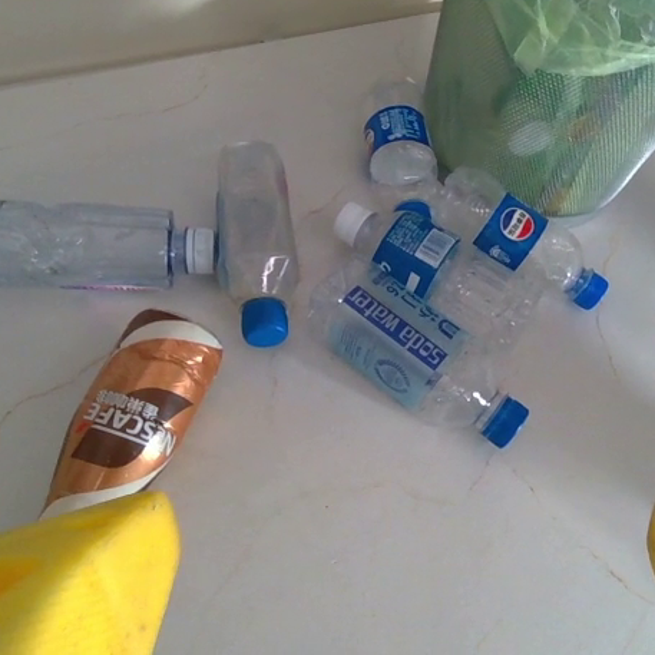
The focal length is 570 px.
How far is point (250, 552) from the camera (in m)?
0.322
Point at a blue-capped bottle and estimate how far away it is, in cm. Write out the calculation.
Position in the image: (400, 156)
Opposite edges: (365, 137), (426, 127)
Size in the image = sqrt((426 - 365)^2 + (137 - 127)^2) = 62 px
Physical size ≈ 5.3 cm
Depth = focal length * physical size / size in the image = 570 * 5.3 / 62 = 48.7 cm
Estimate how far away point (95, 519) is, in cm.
8.1
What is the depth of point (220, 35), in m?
0.588
